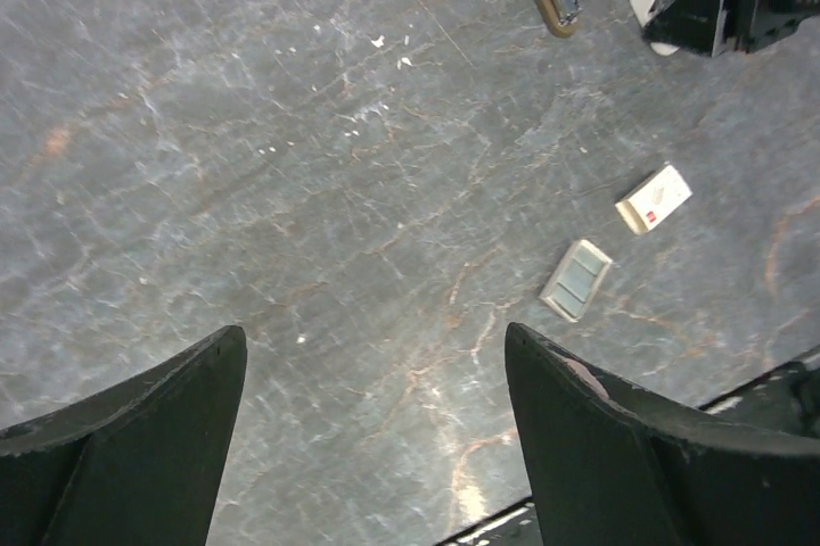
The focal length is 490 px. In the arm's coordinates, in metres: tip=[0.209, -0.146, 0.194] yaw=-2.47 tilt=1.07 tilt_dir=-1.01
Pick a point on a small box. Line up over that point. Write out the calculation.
Small box: at (661, 193)
Going straight down, the gripper lands at: (322, 351)
Gap right in the picture ≈ 0.264 m
Gap up in the picture ≈ 0.121 m
Picture right, in the arm's axes = (cos(yaw), sin(yaw)) = (cos(-2.47), sin(-2.47)) = (-0.783, -0.622)
Picture up, in the arm's axes = (-sin(yaw), cos(yaw)) = (0.622, -0.783)
Move = gap right × picture right + gap up × picture up = 0.264 × (-0.783, -0.622) + 0.121 × (0.622, -0.783) = (-0.131, -0.259) m
Goal = tip + move = (0.209, -0.146) + (-0.131, -0.259) = (0.078, -0.405) m
Length of the move = √((-0.131)² + (-0.259)²) = 0.290 m
Lined up to begin with (within 0.02 m)? 0.290 ≥ 0.02, so no
